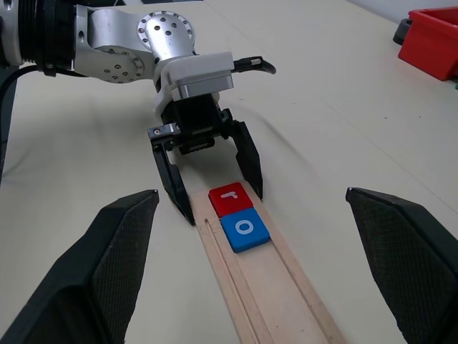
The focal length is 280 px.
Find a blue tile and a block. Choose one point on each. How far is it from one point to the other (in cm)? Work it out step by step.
Blue tile: at (244, 227), depth ≈ 23.2 cm
Block: at (230, 198), depth ≈ 25.3 cm
Difference in the image plane ≈ 2.4 cm
Depth difference = 25.3 − 23.2 = 2.1 cm
Distance = √(difference in the image plane² + depth difference²) = √(2.4² + 2.1²) = 3.2 cm
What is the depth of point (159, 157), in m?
0.249
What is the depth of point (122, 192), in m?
0.268
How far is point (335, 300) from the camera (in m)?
0.203
